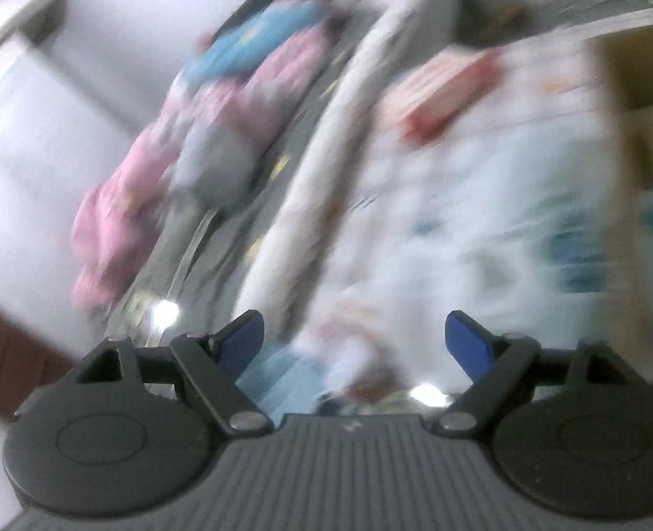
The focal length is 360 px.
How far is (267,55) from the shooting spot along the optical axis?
44.90 inches

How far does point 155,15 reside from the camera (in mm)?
2400

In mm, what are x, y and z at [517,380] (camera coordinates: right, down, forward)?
(42, 26, 68)

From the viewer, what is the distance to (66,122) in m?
2.485

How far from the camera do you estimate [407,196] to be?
1.680 ft

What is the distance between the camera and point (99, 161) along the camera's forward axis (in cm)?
274.3

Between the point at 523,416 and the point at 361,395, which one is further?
the point at 361,395

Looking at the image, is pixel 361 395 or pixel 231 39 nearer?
pixel 361 395

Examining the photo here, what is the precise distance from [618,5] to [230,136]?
5.318 feet

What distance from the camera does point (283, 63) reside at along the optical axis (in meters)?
1.040

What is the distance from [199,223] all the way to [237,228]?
15.6 cm

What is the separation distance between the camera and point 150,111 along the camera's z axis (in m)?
3.644

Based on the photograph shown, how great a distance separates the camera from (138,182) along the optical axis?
1183 mm

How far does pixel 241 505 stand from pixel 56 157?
354.3cm

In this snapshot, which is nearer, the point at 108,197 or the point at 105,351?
the point at 105,351

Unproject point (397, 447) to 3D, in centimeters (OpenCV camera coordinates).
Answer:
(1.1, 3.0, 5.2)

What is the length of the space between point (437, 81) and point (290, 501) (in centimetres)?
60.5
